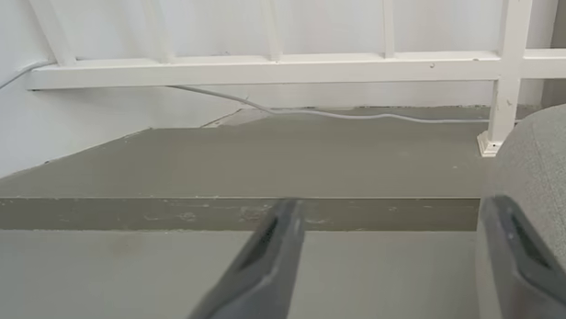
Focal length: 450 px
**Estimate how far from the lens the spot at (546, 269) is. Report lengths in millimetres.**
Seen from the camera, the spot at (546, 269) lies at a depth of 75 mm.

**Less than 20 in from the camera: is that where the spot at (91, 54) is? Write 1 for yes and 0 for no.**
0

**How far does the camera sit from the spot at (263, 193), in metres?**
From the lens, the spot at (263, 193) is about 0.795 m away.

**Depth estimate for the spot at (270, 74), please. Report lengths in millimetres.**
The camera is separated from the spot at (270, 74) by 800 mm.

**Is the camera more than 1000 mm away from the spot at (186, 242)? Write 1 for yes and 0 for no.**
0

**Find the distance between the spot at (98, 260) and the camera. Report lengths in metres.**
The spot at (98, 260) appears at a camera distance of 0.843 m.

